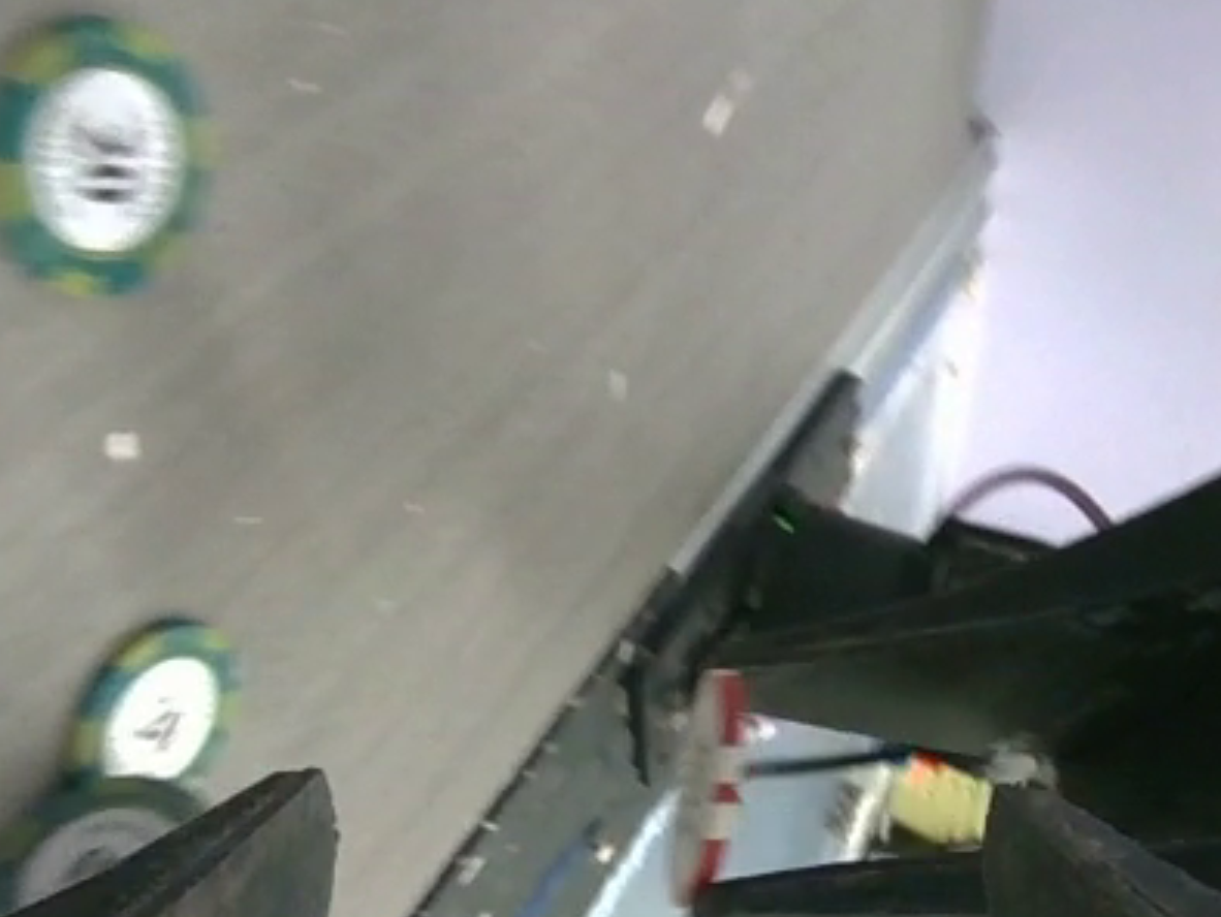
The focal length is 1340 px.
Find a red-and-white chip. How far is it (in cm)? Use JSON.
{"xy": [717, 732], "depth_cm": 20.5}
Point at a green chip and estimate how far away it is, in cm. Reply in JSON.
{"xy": [97, 150], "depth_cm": 19.4}
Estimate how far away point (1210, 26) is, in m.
0.614
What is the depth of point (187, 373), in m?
0.229
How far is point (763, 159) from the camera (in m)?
0.429
